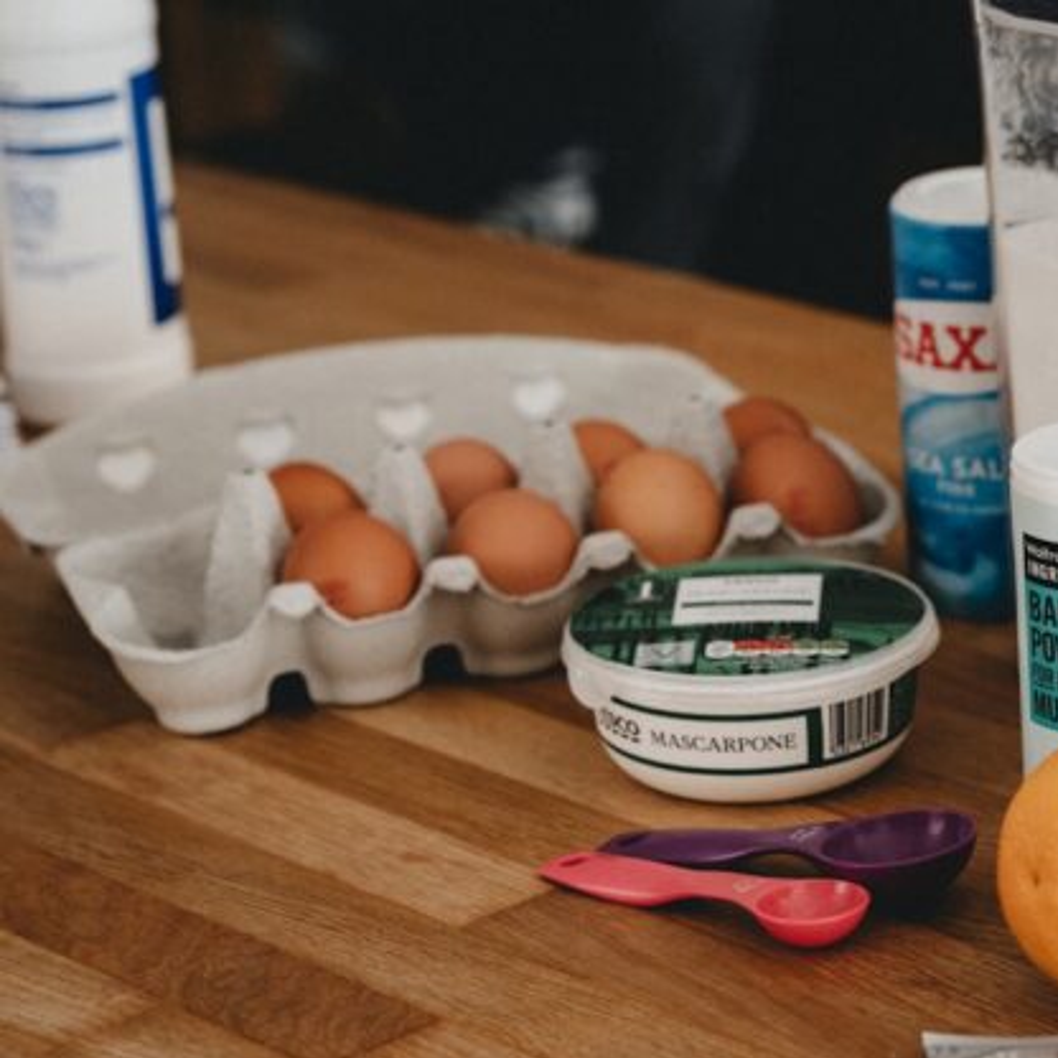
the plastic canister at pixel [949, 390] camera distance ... 140 centimetres
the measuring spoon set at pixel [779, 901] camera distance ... 120 centimetres
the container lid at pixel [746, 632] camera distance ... 129 centimetres
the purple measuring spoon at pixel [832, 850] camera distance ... 122 centimetres
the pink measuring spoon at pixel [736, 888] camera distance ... 121 centimetres
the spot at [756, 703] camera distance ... 126 centimetres
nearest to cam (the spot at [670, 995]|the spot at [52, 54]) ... the spot at [670, 995]
